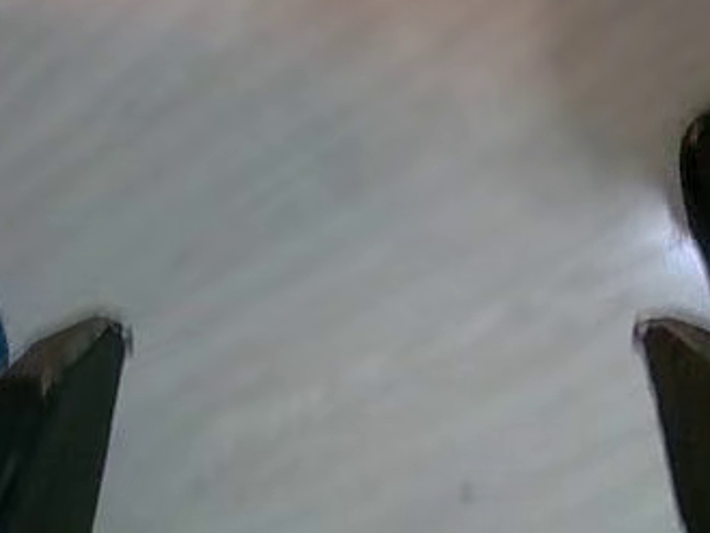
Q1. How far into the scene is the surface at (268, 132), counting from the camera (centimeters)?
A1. About 61.9cm from the camera.

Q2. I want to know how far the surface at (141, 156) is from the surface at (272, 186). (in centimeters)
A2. My estimate is 10.5cm.

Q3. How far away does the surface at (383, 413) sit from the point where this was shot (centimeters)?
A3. The surface at (383, 413) sits about 66.9cm away.

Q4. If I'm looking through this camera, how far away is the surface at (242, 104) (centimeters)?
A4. It's roughly 61.5cm from the lens.

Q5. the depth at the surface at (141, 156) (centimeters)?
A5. That's 64.9cm.

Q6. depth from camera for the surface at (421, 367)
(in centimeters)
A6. Estimated at 65.0cm.

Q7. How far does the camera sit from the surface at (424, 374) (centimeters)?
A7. The surface at (424, 374) sits about 65.2cm away.

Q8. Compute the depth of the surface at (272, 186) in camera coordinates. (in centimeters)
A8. Roughly 63.1cm from the viewpoint.

